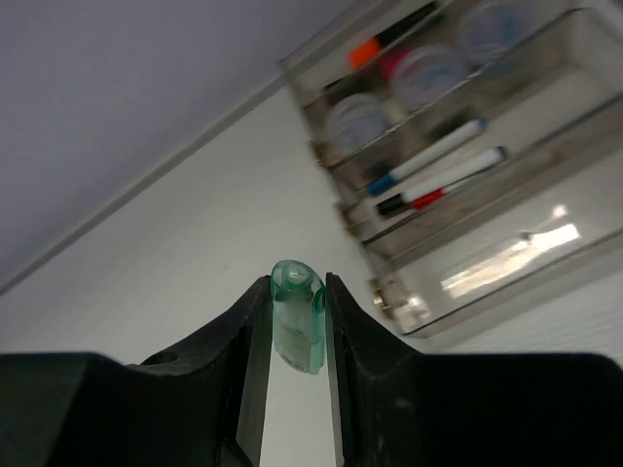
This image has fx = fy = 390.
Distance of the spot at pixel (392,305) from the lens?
I'd say 342 millimeters.

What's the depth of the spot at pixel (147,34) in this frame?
Depth: 428 millimeters.

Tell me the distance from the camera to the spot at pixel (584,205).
Close to 292 millimeters.

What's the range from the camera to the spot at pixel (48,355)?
It's about 35 millimeters away.

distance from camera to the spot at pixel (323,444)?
Close to 343 millimeters.

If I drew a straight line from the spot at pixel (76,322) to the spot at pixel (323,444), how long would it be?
They're about 452 millimeters apart.

